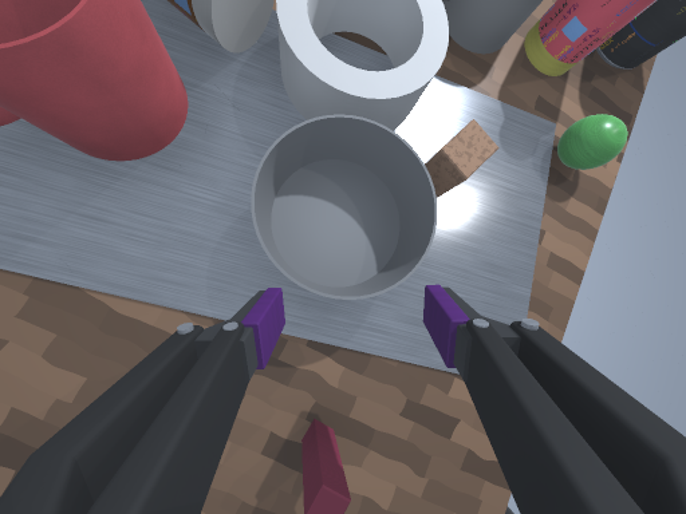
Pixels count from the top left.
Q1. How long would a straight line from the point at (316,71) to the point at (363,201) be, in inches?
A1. 3.4 inches.

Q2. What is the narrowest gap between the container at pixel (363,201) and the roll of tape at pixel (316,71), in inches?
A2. 0.5 inches.

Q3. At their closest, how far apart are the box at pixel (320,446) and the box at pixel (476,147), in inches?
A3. 6.9 inches.

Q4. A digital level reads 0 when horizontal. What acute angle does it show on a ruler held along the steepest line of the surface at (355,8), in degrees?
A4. 90°.

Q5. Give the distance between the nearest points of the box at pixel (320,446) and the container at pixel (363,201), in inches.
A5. 3.4 inches.

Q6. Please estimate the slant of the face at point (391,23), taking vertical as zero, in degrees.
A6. 0°.

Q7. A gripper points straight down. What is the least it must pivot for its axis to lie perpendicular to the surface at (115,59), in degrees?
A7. 89°.

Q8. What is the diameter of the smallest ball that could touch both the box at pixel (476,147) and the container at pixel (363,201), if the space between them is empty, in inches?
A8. 0.3 inches.

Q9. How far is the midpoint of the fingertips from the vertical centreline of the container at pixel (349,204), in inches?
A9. 2.2 inches.

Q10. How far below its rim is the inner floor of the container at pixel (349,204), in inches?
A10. 1.7 inches.

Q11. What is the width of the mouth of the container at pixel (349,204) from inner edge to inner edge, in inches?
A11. 4.2 inches.

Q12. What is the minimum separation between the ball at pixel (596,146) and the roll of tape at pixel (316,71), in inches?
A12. 5.1 inches.

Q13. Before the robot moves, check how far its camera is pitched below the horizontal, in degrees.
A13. 79°.

